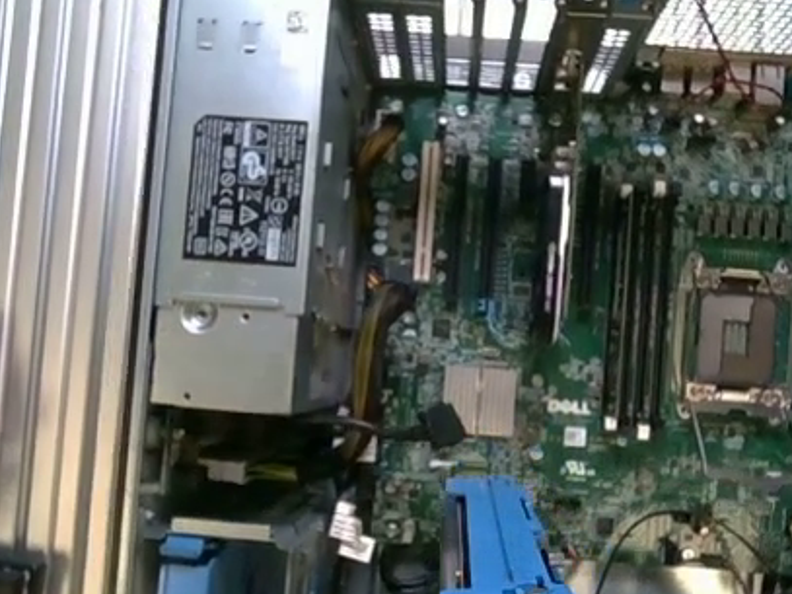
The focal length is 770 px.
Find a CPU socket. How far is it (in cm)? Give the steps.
Pixel: (736, 332)
Edge pixels: (731, 412), (743, 270)
Apparent size = sqrt((743 - 731)^2 + (412 - 270)^2) = 143 px
Physical size: about 8.9 cm
Distance = focal length * physical size / apparent size = 770 * 8.9 / 143 = 47.9 cm
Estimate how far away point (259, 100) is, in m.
0.34
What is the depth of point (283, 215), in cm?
33.6
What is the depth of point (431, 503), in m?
0.48
